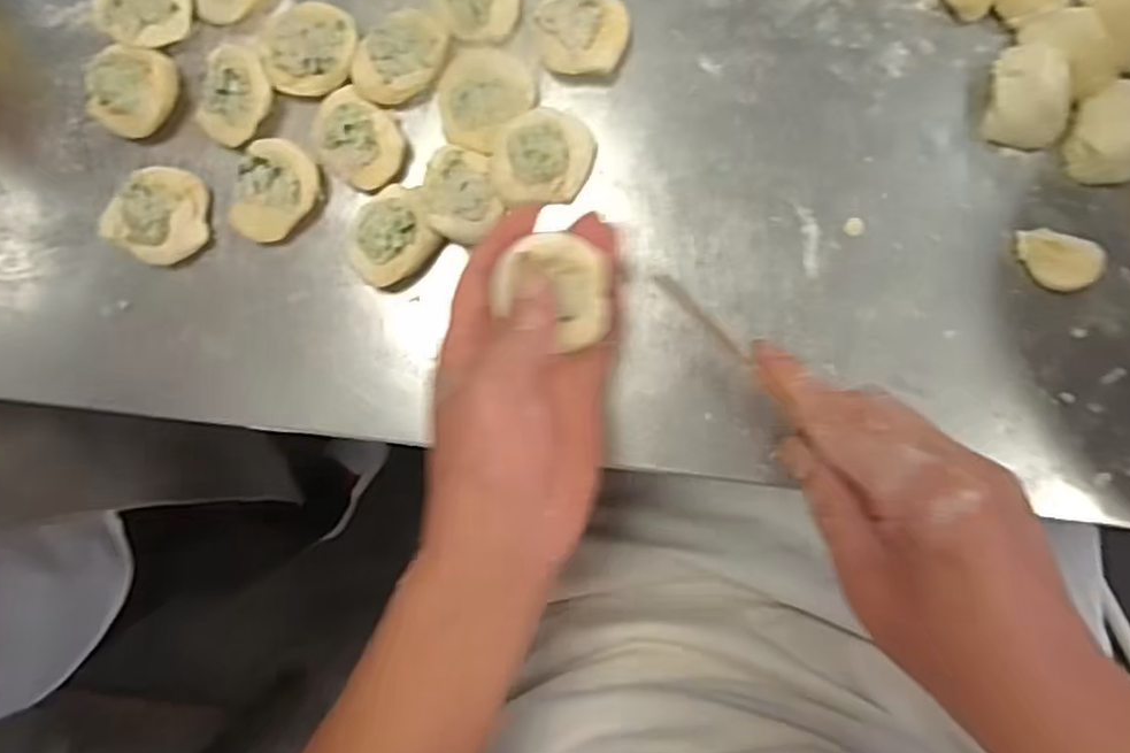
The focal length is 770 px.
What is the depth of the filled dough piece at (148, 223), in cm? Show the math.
Endpoints: (98, 227), (212, 227)
Actual size ≈ 6.8 cm
Size in the image = 212 - 98 = 114 px
Depth = focal length * actual size / size in the image = 770 * 6.8 / 114 = 45.9 cm
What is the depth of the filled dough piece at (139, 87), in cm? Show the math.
Endpoints: (84, 92), (181, 92)
Actual size ≈ 5.9 cm
Size in the image = 181 - 84 = 97 px
Depth = focal length * actual size / size in the image = 770 * 5.9 / 97 = 46.8 cm
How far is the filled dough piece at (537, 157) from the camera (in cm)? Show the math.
Endpoints: (491, 157), (596, 157)
Actual size ≈ 6.0 cm
Size in the image = 596 - 491 = 105 px
Depth = focal length * actual size / size in the image = 770 * 6.0 / 105 = 44.0 cm
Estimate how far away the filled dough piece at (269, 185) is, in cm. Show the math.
Endpoints: (274, 138), (274, 245)
Actual size ≈ 6.3 cm
Size in the image = 245 - 138 = 107 px
Depth = focal length * actual size / size in the image = 770 * 6.3 / 107 = 45.3 cm
